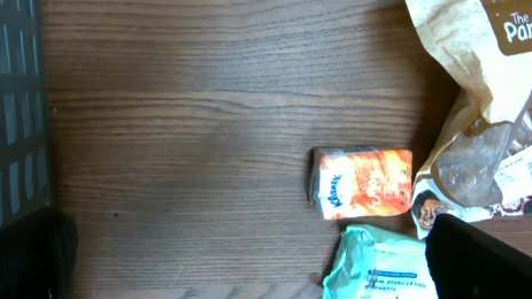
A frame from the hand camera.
Pointing the TCP at the packet @ (x=498, y=16) means moving it in the image up.
The lateral move that lines the hand up with the packet @ (x=498, y=16) is 16.7 cm to the right.
Of the snack bag @ (x=360, y=176) and the white barcode label @ (x=521, y=176), the one with less distance to the fingertips is the snack bag.
